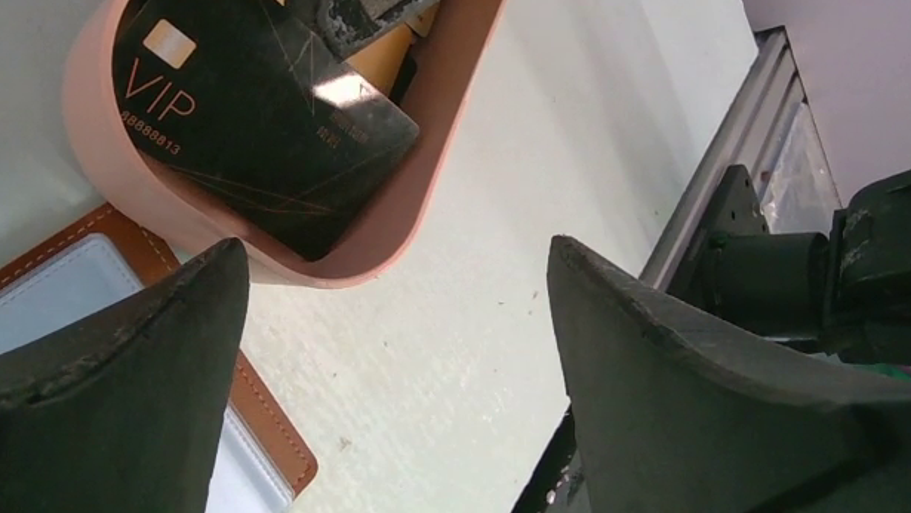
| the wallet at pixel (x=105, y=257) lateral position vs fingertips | left 7 cm |
